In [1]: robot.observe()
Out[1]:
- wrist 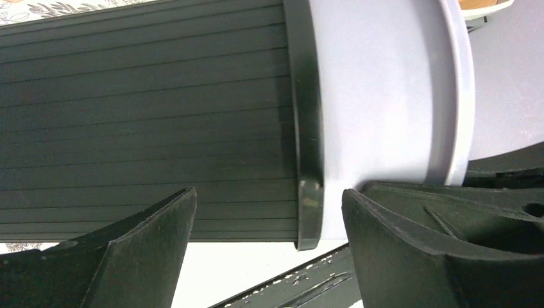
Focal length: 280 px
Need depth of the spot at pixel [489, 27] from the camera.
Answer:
It's 64.3cm away.
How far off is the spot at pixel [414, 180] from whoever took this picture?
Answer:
About 15.7cm.
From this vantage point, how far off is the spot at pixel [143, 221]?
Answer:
About 9.6cm.
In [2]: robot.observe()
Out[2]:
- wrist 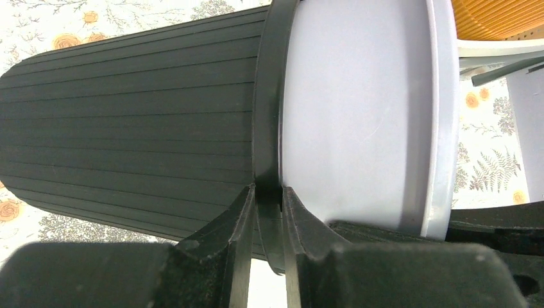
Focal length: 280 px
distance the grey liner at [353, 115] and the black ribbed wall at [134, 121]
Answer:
Approximately 14.2cm.
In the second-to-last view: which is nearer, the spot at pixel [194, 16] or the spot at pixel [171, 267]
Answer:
Pretty sure it's the spot at pixel [171, 267].
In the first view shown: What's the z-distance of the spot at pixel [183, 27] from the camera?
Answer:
Around 16.5cm.
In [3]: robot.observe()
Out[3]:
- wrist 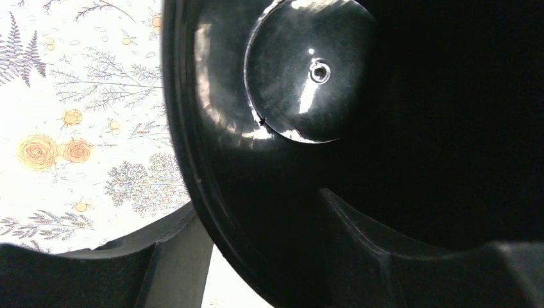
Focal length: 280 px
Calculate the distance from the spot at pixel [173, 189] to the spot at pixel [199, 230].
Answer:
Around 24.8cm.
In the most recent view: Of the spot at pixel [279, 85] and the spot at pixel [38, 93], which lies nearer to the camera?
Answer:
The spot at pixel [279, 85], by the look of it.
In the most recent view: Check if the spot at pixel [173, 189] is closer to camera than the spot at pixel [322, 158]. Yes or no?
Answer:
no
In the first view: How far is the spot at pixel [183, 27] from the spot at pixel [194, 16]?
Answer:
That's roughly 0.9cm.
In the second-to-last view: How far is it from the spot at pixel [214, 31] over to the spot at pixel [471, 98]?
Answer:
62.2cm
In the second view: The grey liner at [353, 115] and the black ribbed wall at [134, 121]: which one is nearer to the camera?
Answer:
the grey liner
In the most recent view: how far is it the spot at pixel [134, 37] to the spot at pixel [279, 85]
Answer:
Roughly 22.1cm in a straight line.
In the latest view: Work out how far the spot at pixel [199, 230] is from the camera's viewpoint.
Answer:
Roughly 11.5cm from the viewpoint.
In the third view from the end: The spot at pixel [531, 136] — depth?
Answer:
Approximately 62.3cm.
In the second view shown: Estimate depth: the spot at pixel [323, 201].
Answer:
It's about 14.3cm away.
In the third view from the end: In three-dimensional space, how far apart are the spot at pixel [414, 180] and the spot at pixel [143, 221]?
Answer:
14.1cm
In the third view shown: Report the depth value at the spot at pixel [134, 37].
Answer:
The camera is 31.5cm from the spot at pixel [134, 37].
